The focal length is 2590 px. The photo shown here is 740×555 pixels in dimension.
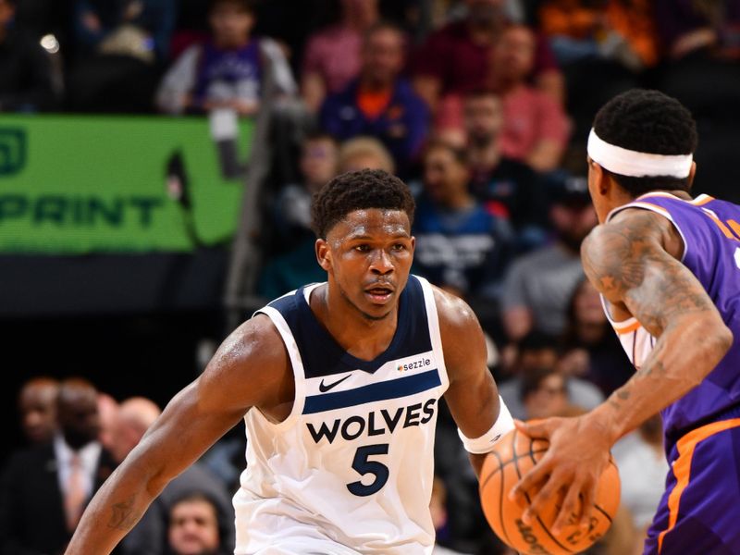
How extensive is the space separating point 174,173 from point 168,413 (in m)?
8.54

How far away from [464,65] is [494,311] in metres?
2.87

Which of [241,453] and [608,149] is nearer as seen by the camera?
[608,149]

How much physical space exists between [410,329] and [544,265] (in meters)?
8.27

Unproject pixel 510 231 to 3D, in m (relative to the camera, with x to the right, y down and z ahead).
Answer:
(0.93, -0.30, 17.22)

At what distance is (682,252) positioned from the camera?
24.1 feet

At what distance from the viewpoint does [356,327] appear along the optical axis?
825 centimetres

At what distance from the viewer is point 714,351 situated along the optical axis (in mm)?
6297

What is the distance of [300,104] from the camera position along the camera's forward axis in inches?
708

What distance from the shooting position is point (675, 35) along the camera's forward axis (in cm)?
2098

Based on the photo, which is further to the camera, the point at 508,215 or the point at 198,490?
the point at 508,215

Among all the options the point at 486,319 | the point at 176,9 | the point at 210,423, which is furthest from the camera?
the point at 176,9

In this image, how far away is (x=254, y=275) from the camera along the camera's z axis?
17156 mm

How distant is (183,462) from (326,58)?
11.3 m

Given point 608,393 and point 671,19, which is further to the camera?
point 671,19

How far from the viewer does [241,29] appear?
711 inches

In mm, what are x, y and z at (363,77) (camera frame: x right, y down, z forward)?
(-48, -1392, 18031)

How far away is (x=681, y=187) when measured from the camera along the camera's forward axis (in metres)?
8.05

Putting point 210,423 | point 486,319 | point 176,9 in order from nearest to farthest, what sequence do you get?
point 210,423, point 486,319, point 176,9

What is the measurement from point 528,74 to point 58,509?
19.6ft

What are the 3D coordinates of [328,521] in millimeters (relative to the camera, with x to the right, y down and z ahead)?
(-130, 769, 8187)

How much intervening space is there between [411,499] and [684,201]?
1.41 meters

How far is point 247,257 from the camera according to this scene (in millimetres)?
16984
